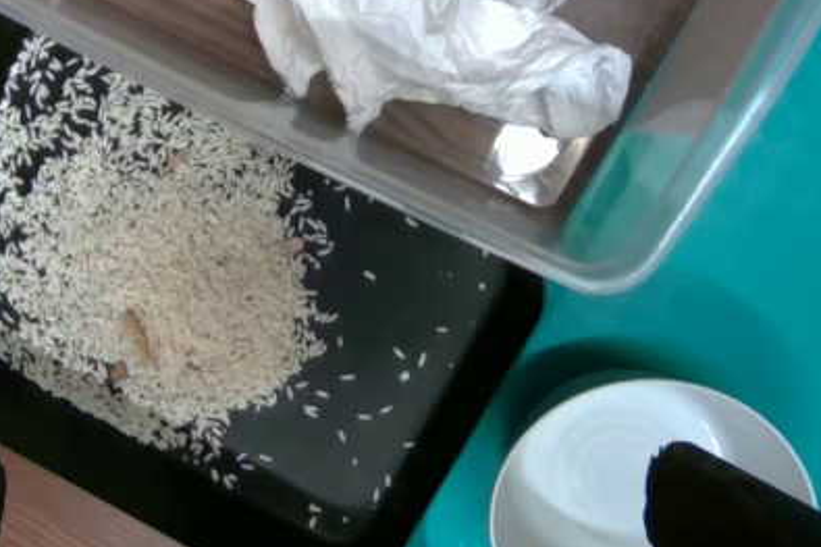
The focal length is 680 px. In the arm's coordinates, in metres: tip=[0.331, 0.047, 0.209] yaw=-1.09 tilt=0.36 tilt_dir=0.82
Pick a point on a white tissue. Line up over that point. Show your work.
White tissue: at (439, 32)
Spot straight below the gripper: (385, 249)
Offset right in the picture ≈ 0.020 m
Offset up in the picture ≈ 0.086 m
Picture right, in the arm's axes = (cos(yaw), sin(yaw)) = (cos(-1.09), sin(-1.09)) = (0.462, -0.887)
Picture up, in the arm's axes = (-sin(yaw), cos(yaw)) = (0.887, 0.462)
Move = offset right × picture right + offset up × picture up = 0.020 × (0.462, -0.887) + 0.086 × (0.887, 0.462) = (0.086, 0.022) m
New position = tip + move = (0.331, 0.047) + (0.086, 0.022) = (0.417, 0.069) m
Length of the move = √(0.086² + 0.022²) = 0.089 m
Lined up before the move (within 0.02 m)? 0.089 ≥ 0.02, so no
